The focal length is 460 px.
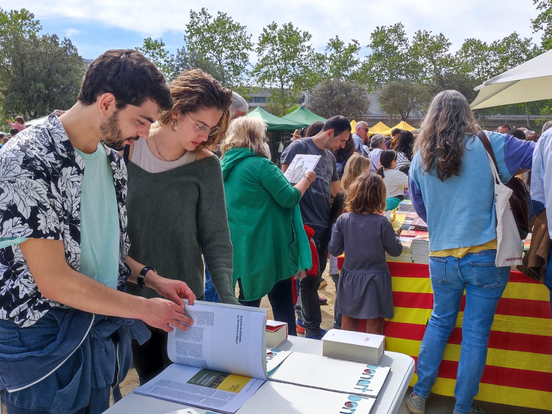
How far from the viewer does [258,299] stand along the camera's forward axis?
2.72 meters

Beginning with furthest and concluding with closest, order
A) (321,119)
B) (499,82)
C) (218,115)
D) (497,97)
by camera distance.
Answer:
(321,119) → (497,97) → (499,82) → (218,115)

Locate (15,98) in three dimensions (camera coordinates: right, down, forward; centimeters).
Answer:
(-1279, -533, 2235)

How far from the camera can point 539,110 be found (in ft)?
147

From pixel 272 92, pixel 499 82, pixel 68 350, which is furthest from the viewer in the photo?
pixel 272 92

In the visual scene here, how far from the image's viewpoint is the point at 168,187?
1712 mm

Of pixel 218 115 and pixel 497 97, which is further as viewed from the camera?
pixel 497 97

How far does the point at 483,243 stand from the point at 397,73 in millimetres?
39679

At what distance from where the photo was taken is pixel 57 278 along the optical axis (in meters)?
1.01

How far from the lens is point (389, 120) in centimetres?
4328

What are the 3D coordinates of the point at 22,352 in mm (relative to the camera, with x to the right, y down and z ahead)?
(-593, 342, 1072)

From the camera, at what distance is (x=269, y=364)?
1374 mm

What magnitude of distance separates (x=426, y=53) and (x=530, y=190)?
39.2 metres

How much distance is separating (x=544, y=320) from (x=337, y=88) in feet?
91.6

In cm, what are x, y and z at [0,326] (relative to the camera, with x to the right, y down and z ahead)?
(-66, 29, 109)

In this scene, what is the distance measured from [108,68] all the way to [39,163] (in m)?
0.28

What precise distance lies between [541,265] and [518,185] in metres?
0.43

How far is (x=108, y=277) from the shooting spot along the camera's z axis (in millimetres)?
1250

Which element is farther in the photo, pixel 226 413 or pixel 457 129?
pixel 457 129

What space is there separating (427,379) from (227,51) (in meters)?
32.4

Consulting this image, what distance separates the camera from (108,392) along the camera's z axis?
4.00 ft

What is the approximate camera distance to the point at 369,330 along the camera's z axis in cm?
291
